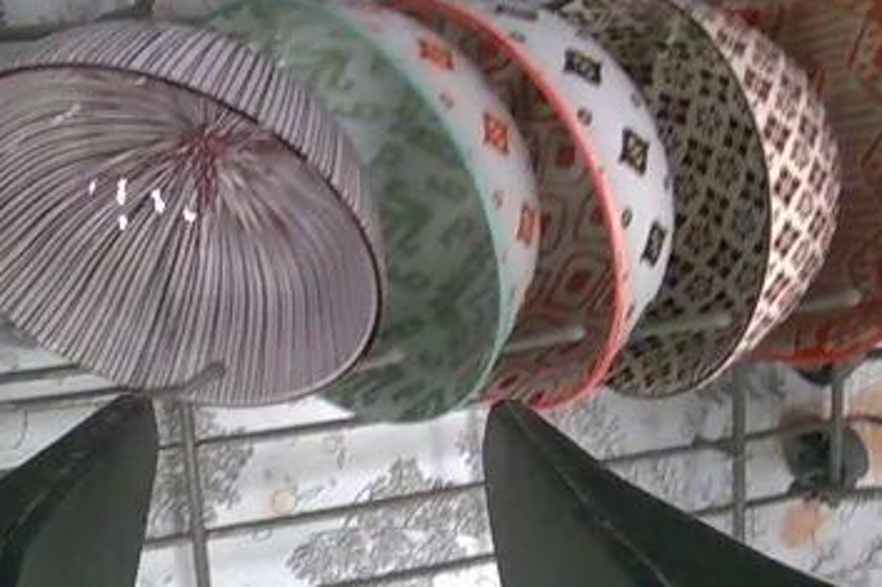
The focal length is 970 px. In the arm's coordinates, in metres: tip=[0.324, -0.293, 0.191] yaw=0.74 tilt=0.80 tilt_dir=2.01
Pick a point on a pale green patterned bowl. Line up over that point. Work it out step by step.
Pale green patterned bowl: at (438, 141)
Going straight down, the gripper lands at: (187, 314)
Offset right in the image ≈ 0.042 m
Offset up in the image ≈ 0.046 m
Image right, in the arm's axes = (cos(yaw), sin(yaw)) = (cos(0.74), sin(0.74)) = (0.738, 0.674)
Image up, in the arm's axes = (-sin(yaw), cos(yaw)) = (-0.674, 0.738)
Move = offset right * image right + offset up * image up = 0.042 * (0.738, 0.674) + 0.046 * (-0.674, 0.738) = (0.000, 0.062) m
Target = tip + move = (0.324, -0.293) + (0.000, 0.062) = (0.324, -0.231) m
Length of the move = sqrt(0.000^2 + 0.062^2) = 0.062 m
Lined up before the move (within 0.02 m)? 0.062 >= 0.02, so no
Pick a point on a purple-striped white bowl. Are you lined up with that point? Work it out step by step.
Purple-striped white bowl: at (148, 196)
Going straight down, the gripper lands at: (187, 314)
Offset right in the image ≈ -0.010 m
Offset up in the image ≈ 0.034 m
Image right, in the arm's axes = (cos(yaw), sin(yaw)) = (cos(0.74), sin(0.74)) = (0.738, 0.674)
Image up, in the arm's axes = (-sin(yaw), cos(yaw)) = (-0.674, 0.738)
Move = offset right * image right + offset up * image up = -0.010 * (0.738, 0.674) + 0.034 * (-0.674, 0.738) = (-0.030, 0.018) m
Target = tip + move = (0.324, -0.293) + (-0.030, 0.018) = (0.294, -0.275) m
Length of the move = sqrt((-0.030)^2 + 0.018^2) = 0.035 m
Lined up (within 0.02 m)? 0.035 >= 0.02, so no
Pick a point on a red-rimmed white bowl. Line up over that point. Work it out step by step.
Red-rimmed white bowl: at (603, 178)
Going straight down, the gripper lands at: (187, 314)
Offset right in the image ≈ 0.075 m
Offset up in the image ≈ 0.038 m
Image right, in the arm's axes = (cos(yaw), sin(yaw)) = (cos(0.74), sin(0.74)) = (0.738, 0.674)
Image up, in the arm's axes = (-sin(yaw), cos(yaw)) = (-0.674, 0.738)
Move = offset right * image right + offset up * image up = 0.075 * (0.738, 0.674) + 0.038 * (-0.674, 0.738) = (0.030, 0.079) m
Target = tip + move = (0.324, -0.293) + (0.030, 0.079) = (0.354, -0.214) m
Length of the move = sqrt(0.030^2 + 0.079^2) = 0.085 m
Lined up before the move (within 0.02 m)? 0.085 >= 0.02, so no
